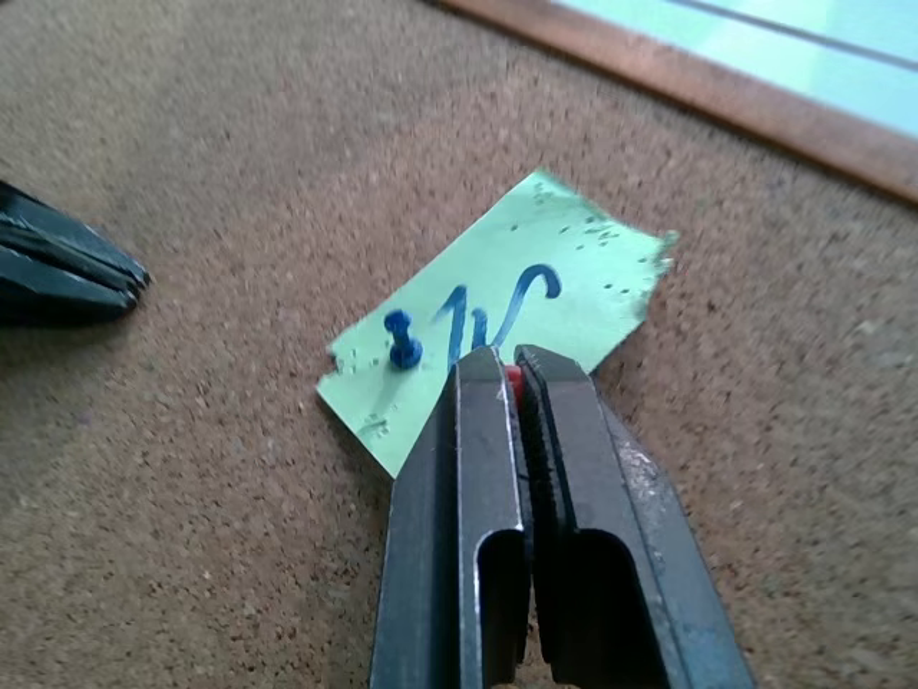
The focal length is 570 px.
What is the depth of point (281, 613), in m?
0.10
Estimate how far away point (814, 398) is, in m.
0.11
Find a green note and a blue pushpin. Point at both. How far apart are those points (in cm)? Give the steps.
Green note: at (550, 273), depth ≈ 13.0 cm
Blue pushpin: at (406, 352), depth ≈ 12.3 cm
Offset across the image ≈ 3.7 cm
Depth offset = 13.0 − 12.3 = 0.7 cm
Total distance = √(offset across the image² + depth offset²) = √(3.7² + 0.7²) = 3.8 cm
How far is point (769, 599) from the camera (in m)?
0.09
